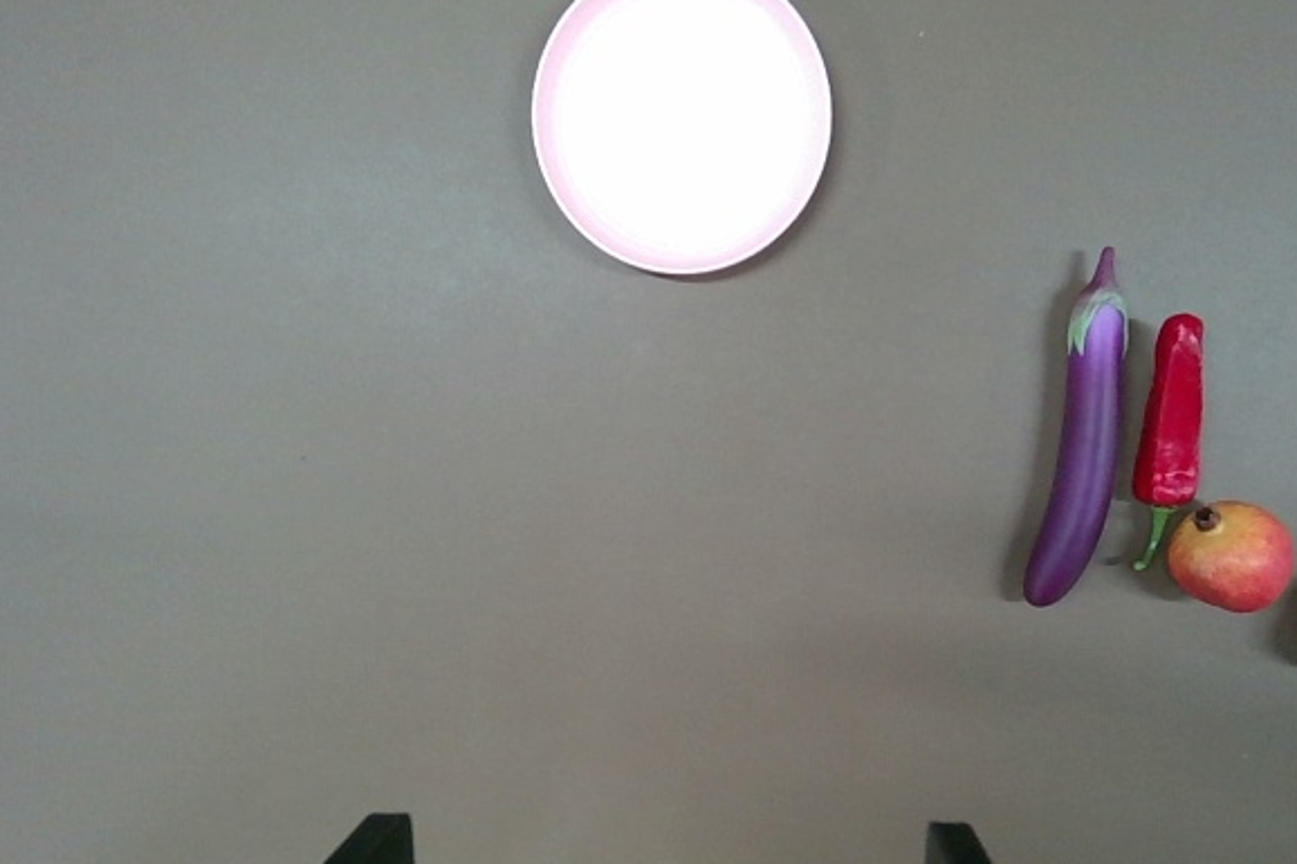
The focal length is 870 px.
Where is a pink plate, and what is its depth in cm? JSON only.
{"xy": [681, 106], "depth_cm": 58.7}
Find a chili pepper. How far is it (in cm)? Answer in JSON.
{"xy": [1170, 454], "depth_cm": 59.2}
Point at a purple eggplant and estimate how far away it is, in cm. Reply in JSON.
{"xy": [1084, 479], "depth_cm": 59.5}
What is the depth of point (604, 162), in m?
0.594
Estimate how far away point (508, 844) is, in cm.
70.1
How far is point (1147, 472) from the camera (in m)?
0.601
